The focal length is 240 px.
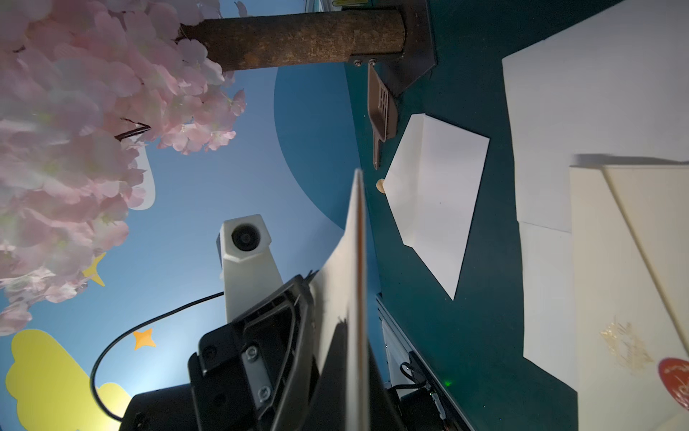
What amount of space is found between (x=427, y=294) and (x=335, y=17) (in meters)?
0.41

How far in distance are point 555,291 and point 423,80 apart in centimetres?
25.0

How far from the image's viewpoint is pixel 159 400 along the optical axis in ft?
0.52

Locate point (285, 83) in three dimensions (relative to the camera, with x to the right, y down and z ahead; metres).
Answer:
(-0.153, -0.282, 0.623)

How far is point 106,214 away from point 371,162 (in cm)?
46.4

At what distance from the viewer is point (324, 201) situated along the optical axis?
2.224ft

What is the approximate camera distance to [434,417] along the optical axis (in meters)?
0.42

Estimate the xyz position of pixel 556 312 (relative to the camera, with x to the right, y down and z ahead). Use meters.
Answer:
(0.174, 0.086, 0.199)

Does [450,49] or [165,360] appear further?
[165,360]

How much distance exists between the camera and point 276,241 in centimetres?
66.5

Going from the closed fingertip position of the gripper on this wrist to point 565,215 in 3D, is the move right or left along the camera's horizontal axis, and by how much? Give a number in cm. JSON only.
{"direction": "right", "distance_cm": 16.1}

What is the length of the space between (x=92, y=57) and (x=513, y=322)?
1.400 ft

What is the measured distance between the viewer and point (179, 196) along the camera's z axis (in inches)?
23.82

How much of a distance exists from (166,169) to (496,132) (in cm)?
68.6

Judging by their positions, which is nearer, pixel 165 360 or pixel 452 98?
pixel 452 98

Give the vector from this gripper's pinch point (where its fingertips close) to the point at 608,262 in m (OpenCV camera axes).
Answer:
(0.171, -0.013, 0.062)

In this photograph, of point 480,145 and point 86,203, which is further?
point 480,145

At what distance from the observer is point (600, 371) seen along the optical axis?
0.576 ft

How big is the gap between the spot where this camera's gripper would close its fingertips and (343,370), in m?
0.02

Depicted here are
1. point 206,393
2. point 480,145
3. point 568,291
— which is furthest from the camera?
point 480,145

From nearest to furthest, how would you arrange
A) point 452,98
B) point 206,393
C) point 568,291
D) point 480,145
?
point 206,393
point 568,291
point 480,145
point 452,98

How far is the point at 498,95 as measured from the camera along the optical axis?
0.21 meters

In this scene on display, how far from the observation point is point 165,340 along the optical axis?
643 mm

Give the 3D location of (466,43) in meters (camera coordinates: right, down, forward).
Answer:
(0.117, -0.141, 0.233)

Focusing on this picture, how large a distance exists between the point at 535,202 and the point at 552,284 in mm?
64

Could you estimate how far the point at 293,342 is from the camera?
0.424ft

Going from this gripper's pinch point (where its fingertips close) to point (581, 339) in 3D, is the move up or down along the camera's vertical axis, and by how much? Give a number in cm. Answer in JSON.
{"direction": "down", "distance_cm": 4.7}
